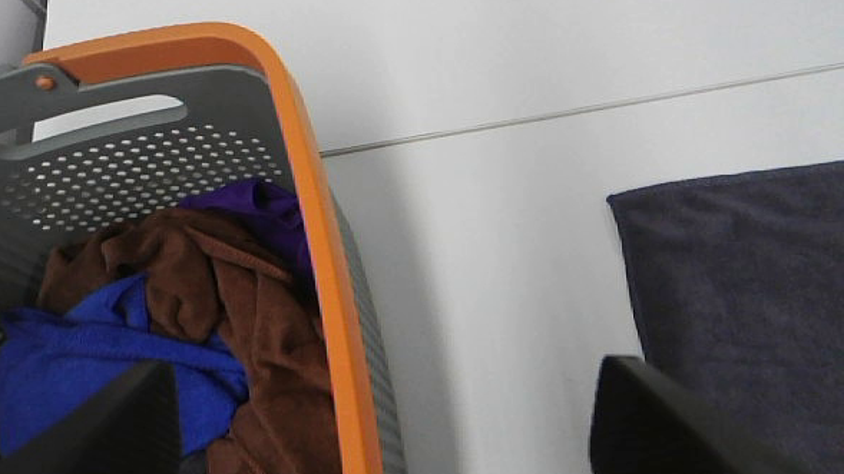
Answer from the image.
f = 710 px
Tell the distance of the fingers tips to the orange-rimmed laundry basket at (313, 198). 188 mm
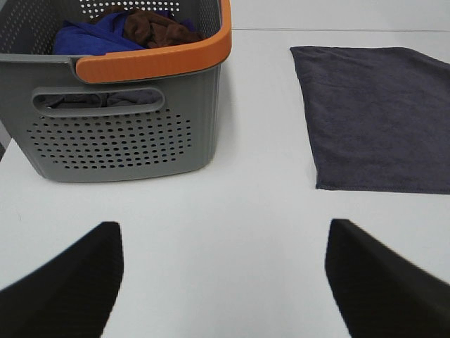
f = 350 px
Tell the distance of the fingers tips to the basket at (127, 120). 263 mm
